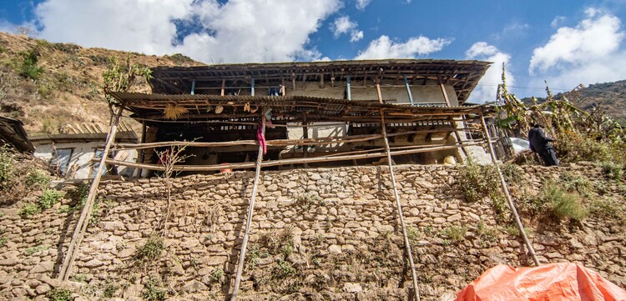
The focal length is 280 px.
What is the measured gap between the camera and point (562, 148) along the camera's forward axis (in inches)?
330

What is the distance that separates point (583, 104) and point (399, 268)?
100 ft

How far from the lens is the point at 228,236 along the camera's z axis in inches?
247

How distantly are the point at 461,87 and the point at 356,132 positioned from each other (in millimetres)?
6041

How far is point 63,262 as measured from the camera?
5.62m

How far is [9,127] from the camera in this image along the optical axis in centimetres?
820

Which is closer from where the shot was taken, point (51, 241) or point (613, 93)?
point (51, 241)

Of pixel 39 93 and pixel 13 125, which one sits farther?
pixel 39 93

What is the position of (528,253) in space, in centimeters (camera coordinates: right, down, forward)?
(456, 219, 585)

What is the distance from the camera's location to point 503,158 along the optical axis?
11188mm

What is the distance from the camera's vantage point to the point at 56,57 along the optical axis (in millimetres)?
26500

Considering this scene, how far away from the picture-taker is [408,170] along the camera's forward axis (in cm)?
737

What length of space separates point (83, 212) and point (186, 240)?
89.5 inches

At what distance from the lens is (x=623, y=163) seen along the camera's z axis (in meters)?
7.44

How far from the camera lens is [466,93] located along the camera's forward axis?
12.9 metres

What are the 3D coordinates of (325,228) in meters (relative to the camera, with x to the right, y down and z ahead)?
(0.28, 1.80, 6.44)

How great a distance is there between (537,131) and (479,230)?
13.6ft

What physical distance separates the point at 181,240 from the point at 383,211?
4.72 meters

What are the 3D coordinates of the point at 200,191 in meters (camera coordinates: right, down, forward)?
(-2.84, 1.04, 7.01)

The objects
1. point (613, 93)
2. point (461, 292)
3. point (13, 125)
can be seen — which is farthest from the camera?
point (613, 93)

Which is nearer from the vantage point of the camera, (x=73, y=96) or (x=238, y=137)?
(x=238, y=137)

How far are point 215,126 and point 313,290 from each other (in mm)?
6333

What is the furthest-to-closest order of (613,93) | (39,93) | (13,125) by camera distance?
(613,93) → (39,93) → (13,125)
